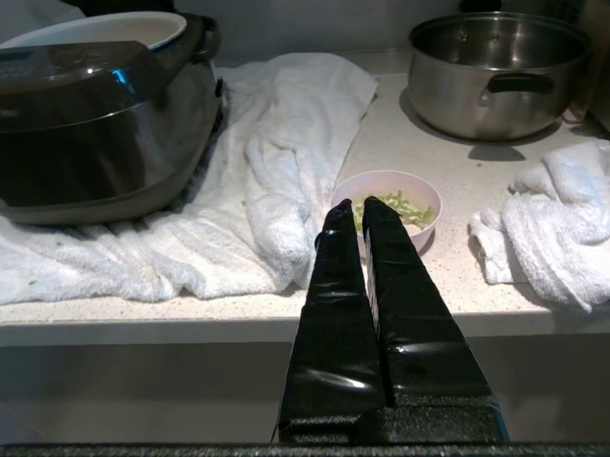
Prompt: Give the depth of the bowl located at <417, 193> relative to the camera. (Unit: cm) Tell me briefly.
Response: Around 46.8 centimetres.

Prompt: Find the distance between the spot at <588, 214> and the spot at <5, 80>. (Unit: cm) Tell me briefly.
Response: roughly 53.6 centimetres

Prompt: Give an estimate of the distance between the spot at <561, 126> and the bowl located at <417, 193>. (Unit: cm) Tell me briefly.
Response: Around 30.3 centimetres, point to point.

Prompt: What is the direct line distance between the spot at <253, 186> and the spot at <401, 19> in cm? Tell me briefly.
Response: Somewhere around 48.3 centimetres.

Prompt: The spot at <401, 19>: less than 43 centimetres from camera? Reply YES or NO.
Response: NO

Prompt: Is the distance from the camera to the spot at <253, 186> smaller than the distance from the camera to the spot at <561, 126>? Reply YES or NO.
Response: YES

Prompt: What distance separates the spot at <5, 80> from the camera in cm? Tell me briefly.
Response: Around 36.9 centimetres.

Prompt: Now find how far the spot at <33, 56> is from the spot at <435, 210>. (Unit: cm) Tell me briefly.
Response: ~41.8 centimetres

